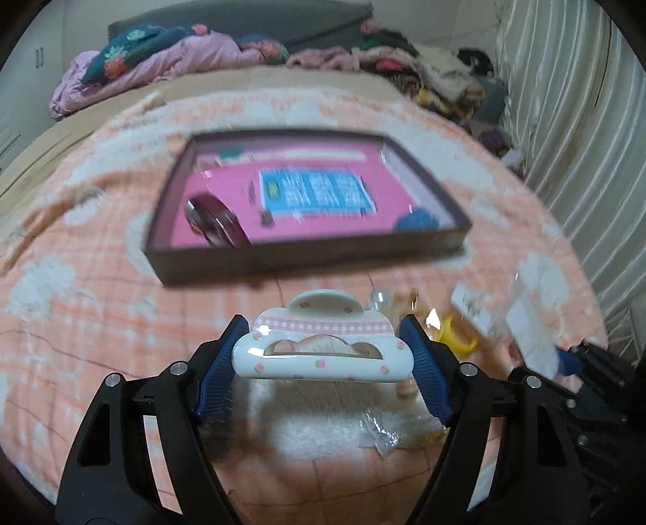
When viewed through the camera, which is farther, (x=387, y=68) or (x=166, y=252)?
(x=387, y=68)

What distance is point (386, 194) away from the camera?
0.979 feet

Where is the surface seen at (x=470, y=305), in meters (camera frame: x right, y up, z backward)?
(0.125, -0.041, -0.180)

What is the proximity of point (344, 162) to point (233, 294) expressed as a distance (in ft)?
0.812

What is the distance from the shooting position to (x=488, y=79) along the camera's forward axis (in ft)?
3.934

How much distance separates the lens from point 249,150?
325 mm

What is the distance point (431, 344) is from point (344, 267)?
0.129m

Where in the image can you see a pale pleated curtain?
[573, 133]

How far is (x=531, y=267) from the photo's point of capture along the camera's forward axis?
255 millimetres

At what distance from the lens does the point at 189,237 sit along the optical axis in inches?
8.21

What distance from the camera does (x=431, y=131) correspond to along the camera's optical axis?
21.37 inches

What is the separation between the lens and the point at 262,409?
134mm

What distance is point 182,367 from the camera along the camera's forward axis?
0.231ft

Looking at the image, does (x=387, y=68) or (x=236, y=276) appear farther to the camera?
(x=387, y=68)

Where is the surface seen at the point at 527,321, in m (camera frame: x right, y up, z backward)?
(0.130, -0.041, -0.114)

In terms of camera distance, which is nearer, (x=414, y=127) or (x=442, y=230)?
(x=442, y=230)

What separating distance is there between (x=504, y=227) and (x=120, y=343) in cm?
47.4

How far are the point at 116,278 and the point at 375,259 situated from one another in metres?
0.237
